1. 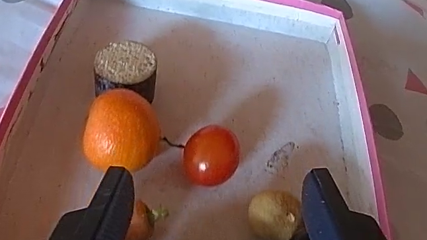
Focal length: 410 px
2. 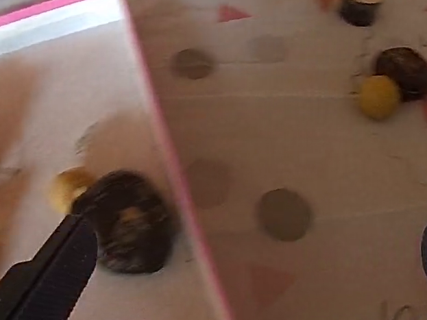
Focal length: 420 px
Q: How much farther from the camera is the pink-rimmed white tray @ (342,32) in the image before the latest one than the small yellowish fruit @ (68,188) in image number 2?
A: 0.084 metres
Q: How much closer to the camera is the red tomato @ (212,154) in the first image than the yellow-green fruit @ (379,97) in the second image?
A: 0.063 metres
